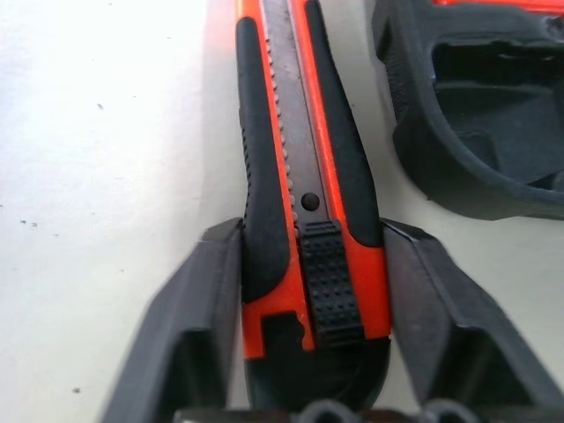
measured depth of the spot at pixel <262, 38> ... 107 millimetres
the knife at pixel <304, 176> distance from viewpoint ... 94 millimetres
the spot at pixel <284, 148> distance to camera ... 96 millimetres
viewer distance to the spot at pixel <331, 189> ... 93 millimetres
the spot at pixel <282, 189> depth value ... 92 millimetres
